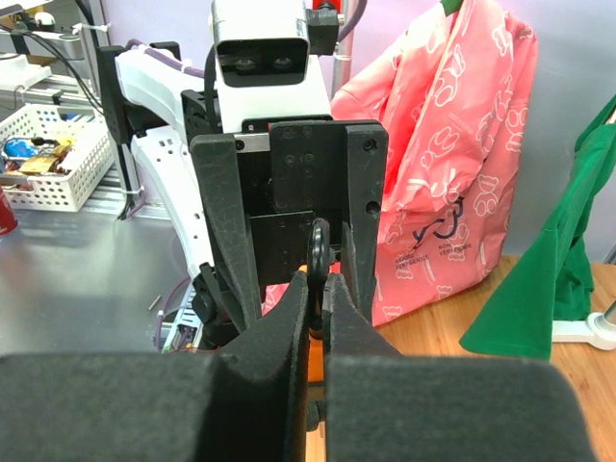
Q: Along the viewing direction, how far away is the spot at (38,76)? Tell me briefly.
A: Looking through the camera, the spot at (38,76) is about 1.242 meters away.
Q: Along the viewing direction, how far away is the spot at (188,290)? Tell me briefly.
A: Looking through the camera, the spot at (188,290) is about 0.681 meters away.
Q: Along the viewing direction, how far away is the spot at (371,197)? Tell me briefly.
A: Looking through the camera, the spot at (371,197) is about 0.212 meters away.
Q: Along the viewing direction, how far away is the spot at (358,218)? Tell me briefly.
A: Looking through the camera, the spot at (358,218) is about 0.209 meters away.
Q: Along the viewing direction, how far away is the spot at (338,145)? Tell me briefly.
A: Looking through the camera, the spot at (338,145) is about 0.215 meters away.
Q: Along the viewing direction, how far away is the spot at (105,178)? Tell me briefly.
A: Looking through the camera, the spot at (105,178) is about 0.903 meters away.
